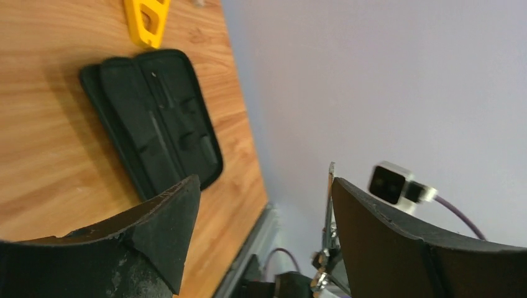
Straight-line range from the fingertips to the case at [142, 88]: 274 millimeters.
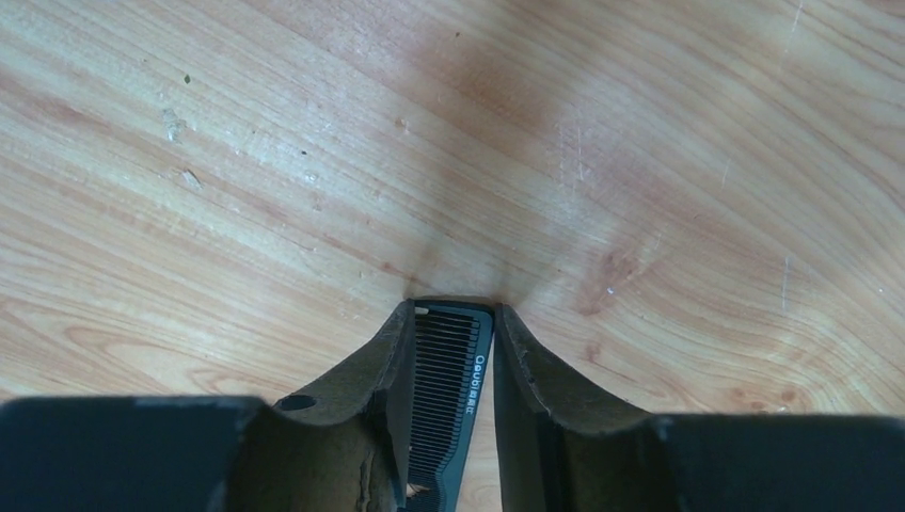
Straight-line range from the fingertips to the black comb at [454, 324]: 3 millimeters.
